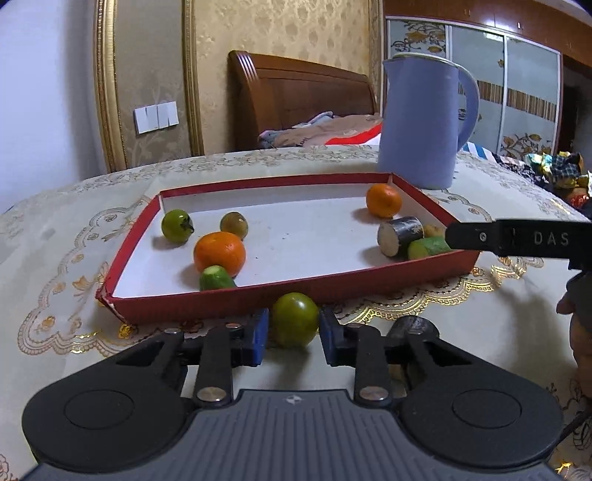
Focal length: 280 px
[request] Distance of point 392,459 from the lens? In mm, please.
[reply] 38 mm
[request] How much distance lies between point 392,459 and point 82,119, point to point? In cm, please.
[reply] 103.4 cm
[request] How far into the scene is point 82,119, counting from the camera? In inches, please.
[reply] 25.2 in
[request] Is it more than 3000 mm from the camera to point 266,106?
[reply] Nope
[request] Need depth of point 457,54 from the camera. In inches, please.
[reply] 91.8 in
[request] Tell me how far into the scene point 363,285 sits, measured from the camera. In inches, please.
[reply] 7.7 in
